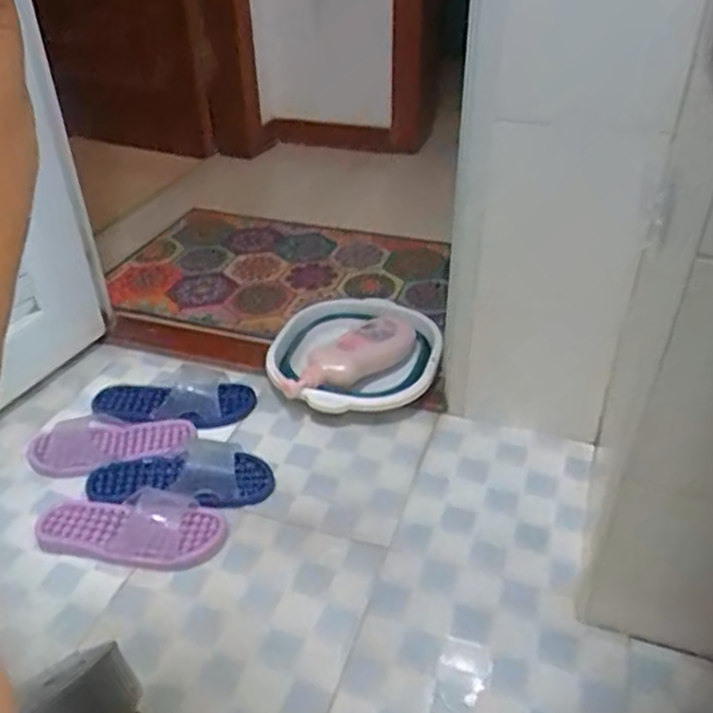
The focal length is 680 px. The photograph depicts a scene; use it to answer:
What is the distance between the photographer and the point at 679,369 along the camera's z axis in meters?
0.79

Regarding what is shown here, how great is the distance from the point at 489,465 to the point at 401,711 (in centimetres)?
42.8

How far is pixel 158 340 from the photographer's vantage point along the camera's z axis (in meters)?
1.33

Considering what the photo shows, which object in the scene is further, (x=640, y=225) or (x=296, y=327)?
(x=296, y=327)

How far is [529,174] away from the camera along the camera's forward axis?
90.9cm

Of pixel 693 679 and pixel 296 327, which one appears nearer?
pixel 693 679

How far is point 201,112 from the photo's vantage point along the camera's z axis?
2.22 m

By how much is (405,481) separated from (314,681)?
1.075ft

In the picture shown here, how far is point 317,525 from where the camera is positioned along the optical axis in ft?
3.11

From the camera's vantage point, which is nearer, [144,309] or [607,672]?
[607,672]

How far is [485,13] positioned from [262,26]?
160.5cm

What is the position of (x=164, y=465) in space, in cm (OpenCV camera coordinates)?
(-28.6, 16.3, 102.0)

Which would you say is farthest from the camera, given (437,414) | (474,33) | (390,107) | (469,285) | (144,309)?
(390,107)

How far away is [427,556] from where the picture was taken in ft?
2.93

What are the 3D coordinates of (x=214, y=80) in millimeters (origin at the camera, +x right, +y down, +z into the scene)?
(-454, -881, 2184)

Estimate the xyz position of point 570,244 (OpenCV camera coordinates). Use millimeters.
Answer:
(284, -149, 908)

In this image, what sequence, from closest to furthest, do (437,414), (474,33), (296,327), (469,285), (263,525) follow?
(474,33) → (263,525) → (469,285) → (437,414) → (296,327)

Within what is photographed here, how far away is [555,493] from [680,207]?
509 mm

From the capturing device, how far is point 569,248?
91.2 centimetres

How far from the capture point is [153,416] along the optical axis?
3.664 feet

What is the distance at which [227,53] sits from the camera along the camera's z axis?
2.15m

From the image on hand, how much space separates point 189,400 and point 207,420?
0.05 m

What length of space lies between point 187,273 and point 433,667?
1.08 meters
